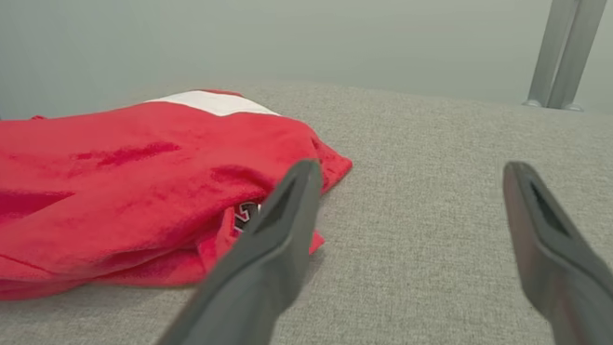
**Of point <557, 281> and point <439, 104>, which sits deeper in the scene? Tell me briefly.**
Comparing how far point <557, 281> and point <439, 104> are from the camera, the farther is point <439, 104>.

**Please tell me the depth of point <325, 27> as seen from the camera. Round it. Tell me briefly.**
The distance between the lens and point <325, 27> is 28 inches.

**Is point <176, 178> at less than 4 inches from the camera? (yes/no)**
No.

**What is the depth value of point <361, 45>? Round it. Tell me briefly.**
Point <361, 45> appears at a camera distance of 28 inches.

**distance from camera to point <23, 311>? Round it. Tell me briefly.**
Measured from the camera, point <23, 311> is 9 inches away.

